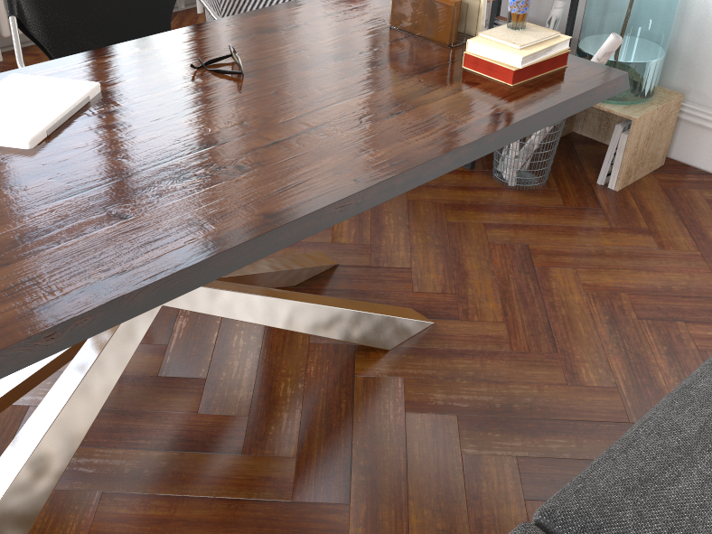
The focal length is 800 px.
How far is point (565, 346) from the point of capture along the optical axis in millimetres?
2321

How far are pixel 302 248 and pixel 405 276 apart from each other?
369 mm

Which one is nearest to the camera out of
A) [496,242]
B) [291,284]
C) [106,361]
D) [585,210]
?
[106,361]

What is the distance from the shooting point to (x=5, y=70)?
399cm

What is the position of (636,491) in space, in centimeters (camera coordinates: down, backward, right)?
(39, -140, 49)

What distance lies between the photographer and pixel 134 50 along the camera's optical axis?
6.83 feet

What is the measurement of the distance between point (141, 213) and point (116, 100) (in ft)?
1.71

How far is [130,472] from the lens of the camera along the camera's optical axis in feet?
6.14

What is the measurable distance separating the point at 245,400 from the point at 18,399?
597mm

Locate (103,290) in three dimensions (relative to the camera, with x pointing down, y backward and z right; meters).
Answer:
(0.04, -1.21, -0.39)

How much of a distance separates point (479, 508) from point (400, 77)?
40.7 inches

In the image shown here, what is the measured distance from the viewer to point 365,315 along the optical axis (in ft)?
7.34

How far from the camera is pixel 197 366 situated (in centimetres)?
219

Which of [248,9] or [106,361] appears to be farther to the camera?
[248,9]

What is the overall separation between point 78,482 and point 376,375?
2.68 feet

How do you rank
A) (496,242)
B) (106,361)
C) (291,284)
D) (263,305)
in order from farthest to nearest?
(496,242), (291,284), (263,305), (106,361)

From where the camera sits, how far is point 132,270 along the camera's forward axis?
125cm

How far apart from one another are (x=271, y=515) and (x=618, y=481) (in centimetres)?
77

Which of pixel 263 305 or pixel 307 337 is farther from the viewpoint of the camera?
pixel 307 337

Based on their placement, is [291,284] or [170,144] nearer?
[170,144]

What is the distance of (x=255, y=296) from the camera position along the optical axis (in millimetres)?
2031

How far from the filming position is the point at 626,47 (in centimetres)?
291

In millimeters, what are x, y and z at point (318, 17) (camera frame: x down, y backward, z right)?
(-716, -2337, -109)
